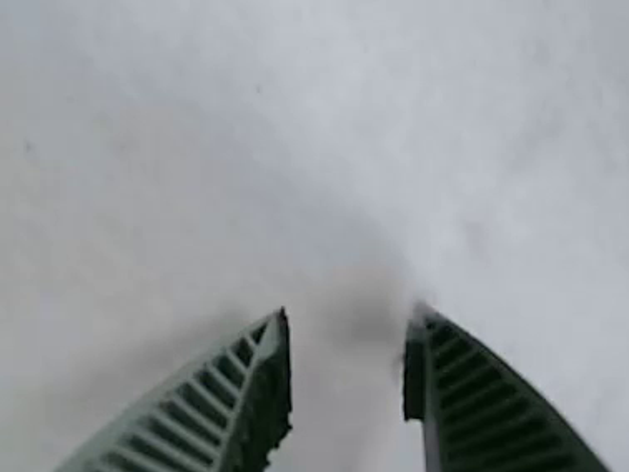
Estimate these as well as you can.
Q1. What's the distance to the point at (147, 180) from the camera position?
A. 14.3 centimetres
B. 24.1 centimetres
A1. A

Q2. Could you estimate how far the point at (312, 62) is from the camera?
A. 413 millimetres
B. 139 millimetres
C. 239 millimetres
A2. B

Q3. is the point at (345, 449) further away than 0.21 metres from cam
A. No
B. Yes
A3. A

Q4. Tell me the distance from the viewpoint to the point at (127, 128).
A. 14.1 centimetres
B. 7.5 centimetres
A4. A

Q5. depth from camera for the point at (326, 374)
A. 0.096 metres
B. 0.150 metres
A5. B

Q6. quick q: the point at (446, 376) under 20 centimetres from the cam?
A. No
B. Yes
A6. B

